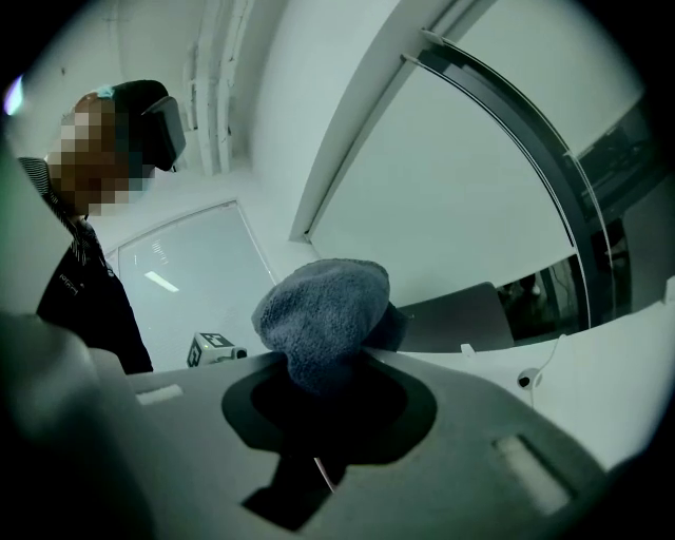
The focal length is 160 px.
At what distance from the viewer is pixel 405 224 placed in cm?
60.5

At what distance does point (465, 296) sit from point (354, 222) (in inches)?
24.01

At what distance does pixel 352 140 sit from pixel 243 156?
144.7 centimetres

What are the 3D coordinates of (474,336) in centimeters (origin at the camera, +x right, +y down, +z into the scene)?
(41.6, 21.6, 37.6)

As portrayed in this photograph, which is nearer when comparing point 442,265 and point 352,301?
point 352,301

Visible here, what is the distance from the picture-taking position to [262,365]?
0.07m

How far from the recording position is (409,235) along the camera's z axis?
61.1 centimetres

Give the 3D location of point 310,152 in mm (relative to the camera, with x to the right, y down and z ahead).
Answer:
(-123, -524, 641)

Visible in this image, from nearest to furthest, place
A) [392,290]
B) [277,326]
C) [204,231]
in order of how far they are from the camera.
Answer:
[277,326], [392,290], [204,231]

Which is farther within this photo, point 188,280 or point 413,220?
point 188,280

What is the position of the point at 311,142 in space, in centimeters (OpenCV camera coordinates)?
(-11.5, -55.3, 60.9)

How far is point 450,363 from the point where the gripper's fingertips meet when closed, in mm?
594

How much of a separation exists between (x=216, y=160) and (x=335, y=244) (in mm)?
1407

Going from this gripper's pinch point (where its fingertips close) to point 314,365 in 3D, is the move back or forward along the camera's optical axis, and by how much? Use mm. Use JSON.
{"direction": "back", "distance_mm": 26}

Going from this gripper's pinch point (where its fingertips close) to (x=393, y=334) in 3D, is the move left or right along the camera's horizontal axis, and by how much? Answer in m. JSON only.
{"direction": "right", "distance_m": 0.053}

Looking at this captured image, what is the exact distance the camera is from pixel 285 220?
1141 mm

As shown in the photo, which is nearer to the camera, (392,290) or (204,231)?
(392,290)

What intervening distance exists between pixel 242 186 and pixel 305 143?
96.2 cm

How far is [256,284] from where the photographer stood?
41.59 inches

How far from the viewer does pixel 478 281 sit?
0.45m

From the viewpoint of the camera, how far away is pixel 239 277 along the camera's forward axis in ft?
3.35

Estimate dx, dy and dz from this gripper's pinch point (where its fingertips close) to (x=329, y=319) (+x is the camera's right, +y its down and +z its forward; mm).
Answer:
(2, -22, -16)

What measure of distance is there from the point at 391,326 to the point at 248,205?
1476 mm

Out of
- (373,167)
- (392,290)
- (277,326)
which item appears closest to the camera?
(277,326)

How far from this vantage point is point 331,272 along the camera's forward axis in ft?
0.35

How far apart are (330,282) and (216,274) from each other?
119.8 cm

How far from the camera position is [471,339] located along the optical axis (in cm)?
38.3
